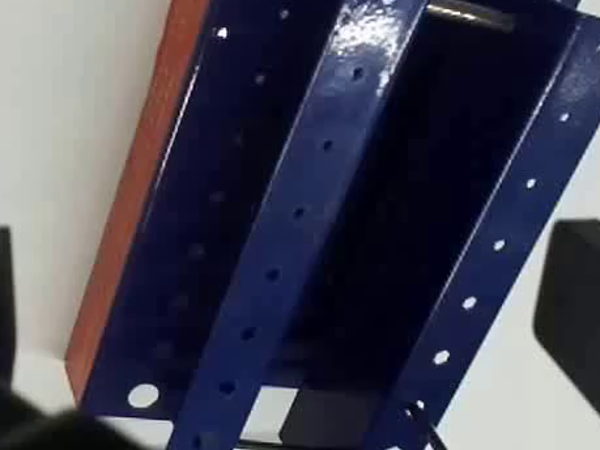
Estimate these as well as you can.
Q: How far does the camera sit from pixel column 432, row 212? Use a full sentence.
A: Seen from the camera, pixel column 432, row 212 lies at a depth of 32.1 cm.
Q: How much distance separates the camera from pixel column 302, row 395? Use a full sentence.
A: From the look of it, pixel column 302, row 395 is 36.9 cm from the camera.
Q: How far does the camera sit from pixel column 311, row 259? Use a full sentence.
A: The picture puts pixel column 311, row 259 at a depth of 28.4 cm.
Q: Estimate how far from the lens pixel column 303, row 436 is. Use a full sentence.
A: From the viewpoint of this photo, pixel column 303, row 436 is 36.2 cm away.
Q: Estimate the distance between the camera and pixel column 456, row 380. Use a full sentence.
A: The estimated depth of pixel column 456, row 380 from the camera is 32.6 cm.
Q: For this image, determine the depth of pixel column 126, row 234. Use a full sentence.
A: Seen from the camera, pixel column 126, row 234 lies at a depth of 30.1 cm.
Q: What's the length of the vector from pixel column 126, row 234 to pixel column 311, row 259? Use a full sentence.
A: The actual distance between pixel column 126, row 234 and pixel column 311, row 259 is close to 6.1 cm.
